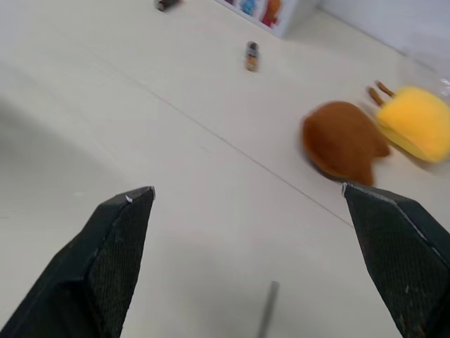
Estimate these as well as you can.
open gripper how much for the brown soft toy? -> 91 millimeters
